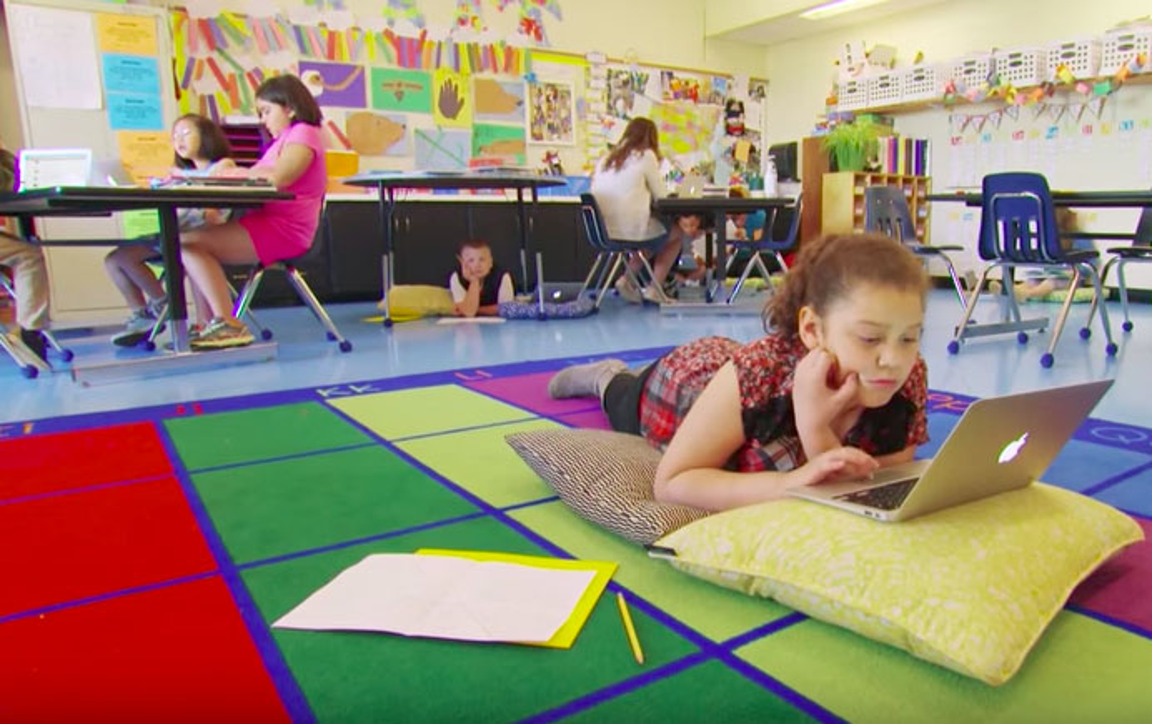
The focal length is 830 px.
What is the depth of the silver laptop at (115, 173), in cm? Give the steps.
Opposite edges: (91, 179), (134, 179)
Real size ≈ 15.4 cm
Apparent size = 134 − 91 = 43 px
Distance = focal length × real size / apparent size = 830 × 15.4 / 43 = 297.3 cm
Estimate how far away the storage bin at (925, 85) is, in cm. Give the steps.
Opposite edges: (901, 82), (945, 82)
Real size ≈ 31.4 cm
Apparent size = 945 − 901 = 44 px
Distance = focal length × real size / apparent size = 830 × 31.4 / 44 = 592.3 cm
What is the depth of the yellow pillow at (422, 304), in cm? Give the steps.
Opposite edges: (380, 303), (451, 297)
Real size ≈ 38.2 cm
Apparent size = √((451 − 380)² + (303 − 297)²) = 71 px
Distance = focal length × real size / apparent size = 830 × 38.2 / 71 = 446.6 cm
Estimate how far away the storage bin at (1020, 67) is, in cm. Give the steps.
Opposite edges: (994, 67), (1045, 67)
Real size ≈ 32.1 cm
Apparent size = 1045 − 994 = 51 px
Distance = focal length × real size / apparent size = 830 × 32.1 / 51 = 522.4 cm
